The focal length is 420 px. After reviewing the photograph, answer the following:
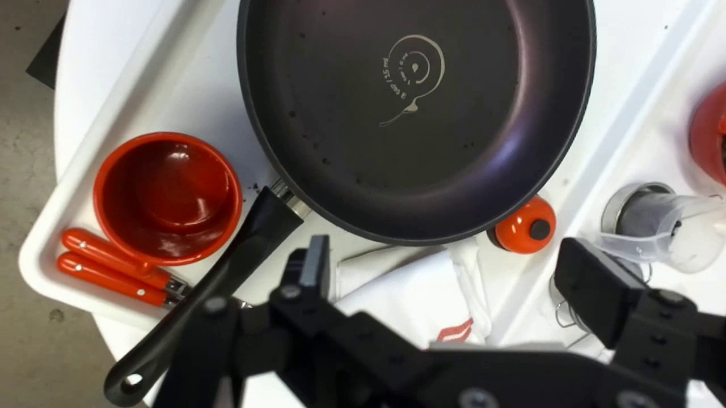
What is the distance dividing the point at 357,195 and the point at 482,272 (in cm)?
17.1

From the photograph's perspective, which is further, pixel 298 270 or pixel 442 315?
pixel 442 315

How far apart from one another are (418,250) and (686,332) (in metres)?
0.33

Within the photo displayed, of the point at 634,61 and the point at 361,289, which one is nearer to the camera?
the point at 361,289

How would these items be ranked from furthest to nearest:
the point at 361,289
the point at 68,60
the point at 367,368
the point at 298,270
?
the point at 361,289
the point at 68,60
the point at 298,270
the point at 367,368

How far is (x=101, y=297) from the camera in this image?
338mm

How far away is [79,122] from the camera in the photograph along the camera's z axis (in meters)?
0.33

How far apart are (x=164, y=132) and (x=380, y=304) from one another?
23.3 centimetres

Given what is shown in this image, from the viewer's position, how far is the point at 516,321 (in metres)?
0.47

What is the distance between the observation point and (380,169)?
39.5 centimetres

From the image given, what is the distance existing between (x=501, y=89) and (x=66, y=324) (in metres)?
1.16

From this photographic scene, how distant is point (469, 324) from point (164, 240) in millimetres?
280

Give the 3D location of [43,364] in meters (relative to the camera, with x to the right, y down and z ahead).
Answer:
(-0.805, 0.406, 1.050)

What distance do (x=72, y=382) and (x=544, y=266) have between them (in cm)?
120.2

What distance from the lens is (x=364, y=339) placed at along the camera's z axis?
9.0cm

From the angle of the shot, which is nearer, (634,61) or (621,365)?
(621,365)

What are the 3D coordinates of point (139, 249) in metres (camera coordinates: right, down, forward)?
(-0.153, 0.031, 0.285)

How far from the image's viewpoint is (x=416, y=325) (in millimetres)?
383

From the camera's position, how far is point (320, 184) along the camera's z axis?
1.215 feet

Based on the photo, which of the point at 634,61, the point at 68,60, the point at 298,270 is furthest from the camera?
the point at 634,61

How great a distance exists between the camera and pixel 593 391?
84 mm

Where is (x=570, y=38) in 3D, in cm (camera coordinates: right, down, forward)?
(19.1, -15.2, 38.2)

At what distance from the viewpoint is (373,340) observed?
0.09m
